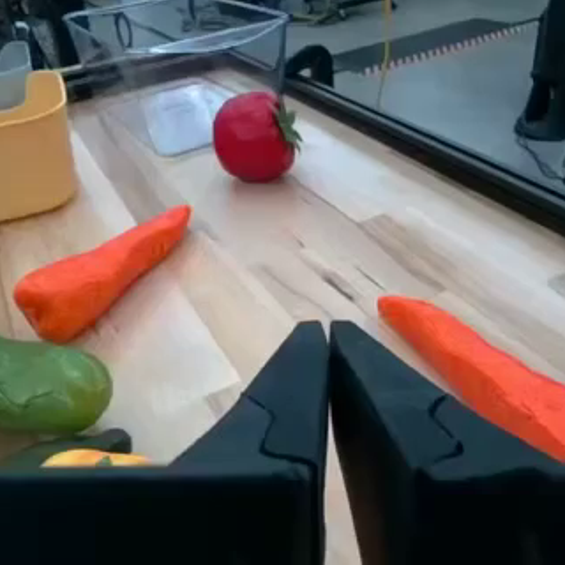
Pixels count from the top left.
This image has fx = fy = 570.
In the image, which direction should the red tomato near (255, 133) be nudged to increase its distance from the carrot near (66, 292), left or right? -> right
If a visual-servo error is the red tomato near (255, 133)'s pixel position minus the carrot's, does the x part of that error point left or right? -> right
